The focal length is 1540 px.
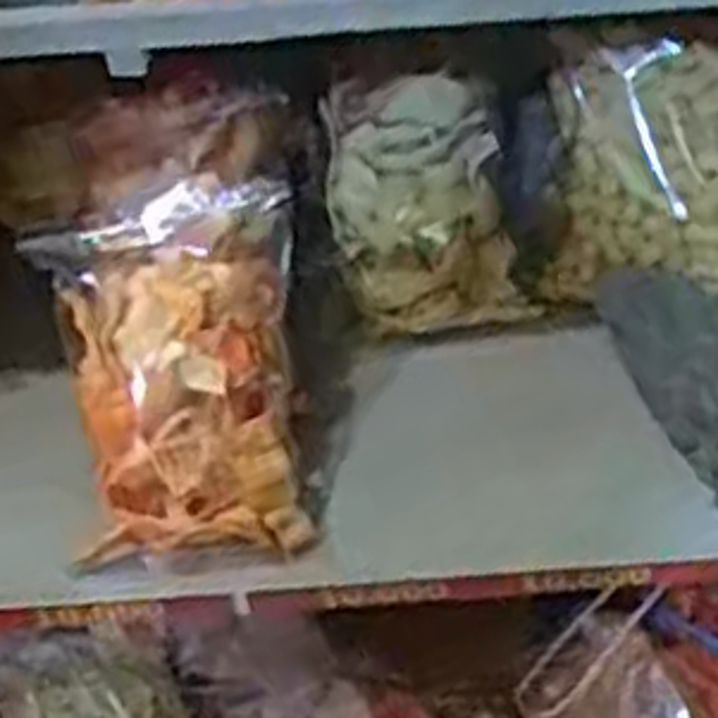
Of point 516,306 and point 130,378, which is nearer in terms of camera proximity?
point 130,378

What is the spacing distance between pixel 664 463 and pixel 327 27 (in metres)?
0.382

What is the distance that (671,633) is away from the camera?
1.190 metres

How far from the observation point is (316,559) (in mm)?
1084

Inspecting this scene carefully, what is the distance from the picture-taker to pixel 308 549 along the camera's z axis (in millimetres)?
1085

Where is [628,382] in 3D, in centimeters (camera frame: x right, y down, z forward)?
(20.3, 1.8, 114.6)

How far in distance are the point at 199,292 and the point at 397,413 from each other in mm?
191

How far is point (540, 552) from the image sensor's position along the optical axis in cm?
106.2

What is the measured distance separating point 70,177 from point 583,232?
401mm

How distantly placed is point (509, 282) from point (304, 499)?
25.7 cm

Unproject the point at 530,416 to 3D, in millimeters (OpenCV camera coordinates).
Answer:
(130, 43, 1158)

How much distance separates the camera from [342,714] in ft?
4.047

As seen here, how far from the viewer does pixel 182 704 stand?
1.301m

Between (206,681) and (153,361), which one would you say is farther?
(206,681)

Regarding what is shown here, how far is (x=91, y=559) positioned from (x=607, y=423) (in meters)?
0.382

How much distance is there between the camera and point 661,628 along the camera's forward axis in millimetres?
1189

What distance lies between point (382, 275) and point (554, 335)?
14.5 cm

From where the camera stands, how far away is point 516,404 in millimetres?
1173

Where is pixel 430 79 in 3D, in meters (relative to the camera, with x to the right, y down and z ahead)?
(0.058, -0.225, 1.234)

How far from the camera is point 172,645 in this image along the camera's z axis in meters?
1.268

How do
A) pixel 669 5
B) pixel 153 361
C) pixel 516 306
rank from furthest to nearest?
pixel 516 306 > pixel 153 361 > pixel 669 5

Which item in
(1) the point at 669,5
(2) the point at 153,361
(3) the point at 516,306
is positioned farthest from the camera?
(3) the point at 516,306
